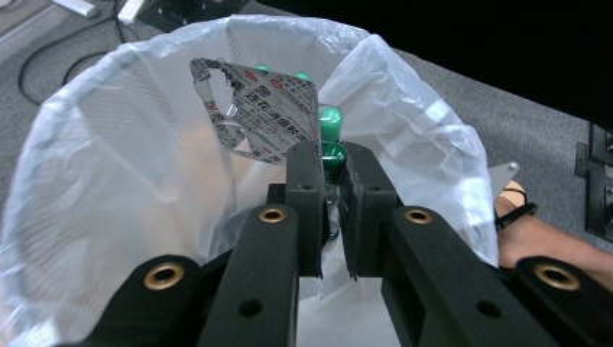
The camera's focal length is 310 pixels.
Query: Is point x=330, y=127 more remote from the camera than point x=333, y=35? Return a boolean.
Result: False
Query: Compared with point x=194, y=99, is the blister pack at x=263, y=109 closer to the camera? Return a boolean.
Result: True
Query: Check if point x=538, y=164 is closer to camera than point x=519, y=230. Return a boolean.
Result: False
